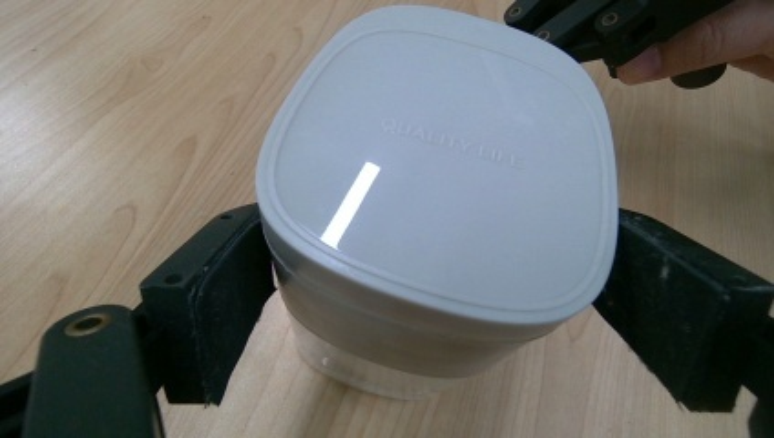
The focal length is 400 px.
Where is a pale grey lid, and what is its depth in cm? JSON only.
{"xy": [439, 154], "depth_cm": 7.7}
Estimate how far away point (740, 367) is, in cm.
6.8
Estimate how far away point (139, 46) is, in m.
0.254
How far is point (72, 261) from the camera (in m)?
0.177
